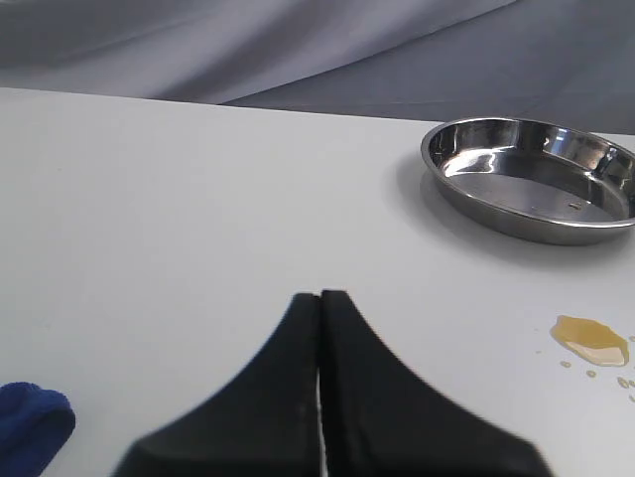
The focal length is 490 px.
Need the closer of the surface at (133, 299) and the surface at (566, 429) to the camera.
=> the surface at (566, 429)
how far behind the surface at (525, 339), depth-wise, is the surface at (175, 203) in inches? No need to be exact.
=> 5 inches
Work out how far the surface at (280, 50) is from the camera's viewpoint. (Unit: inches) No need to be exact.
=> 43 inches
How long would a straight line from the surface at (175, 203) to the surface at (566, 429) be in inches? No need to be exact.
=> 14 inches
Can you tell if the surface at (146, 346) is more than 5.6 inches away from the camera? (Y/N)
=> Y
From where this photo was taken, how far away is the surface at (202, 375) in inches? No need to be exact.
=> 12 inches
